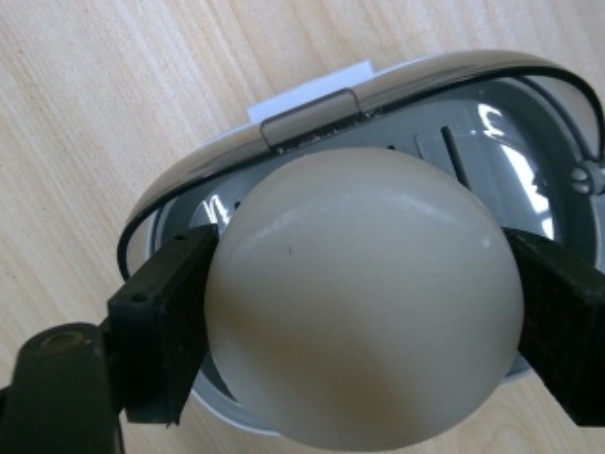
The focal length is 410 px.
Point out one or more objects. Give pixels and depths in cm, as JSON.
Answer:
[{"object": "pale cream egg", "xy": [360, 313], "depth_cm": 7.7}]

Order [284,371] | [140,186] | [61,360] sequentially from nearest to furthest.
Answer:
1. [61,360]
2. [284,371]
3. [140,186]

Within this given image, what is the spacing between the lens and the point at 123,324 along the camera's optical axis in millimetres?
67

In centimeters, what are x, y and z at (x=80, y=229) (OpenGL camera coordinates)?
(-8.7, -0.1, -16.6)

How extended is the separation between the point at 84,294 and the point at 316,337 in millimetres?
133

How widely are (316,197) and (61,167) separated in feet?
0.423

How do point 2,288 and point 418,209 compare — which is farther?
point 2,288

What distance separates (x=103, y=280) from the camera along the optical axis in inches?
6.73

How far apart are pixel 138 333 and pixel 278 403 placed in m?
0.034

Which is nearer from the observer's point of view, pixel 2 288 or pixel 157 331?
pixel 157 331

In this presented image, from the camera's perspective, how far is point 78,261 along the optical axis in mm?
170

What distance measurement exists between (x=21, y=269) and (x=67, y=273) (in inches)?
0.76

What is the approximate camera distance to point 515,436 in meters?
0.174

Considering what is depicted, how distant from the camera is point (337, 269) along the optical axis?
0.074 meters

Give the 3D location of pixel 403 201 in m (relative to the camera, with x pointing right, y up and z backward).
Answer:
(0.018, 0.004, -0.071)

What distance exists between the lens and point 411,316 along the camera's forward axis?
7.6cm

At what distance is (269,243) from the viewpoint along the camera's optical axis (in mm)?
75

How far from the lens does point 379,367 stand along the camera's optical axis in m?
0.080
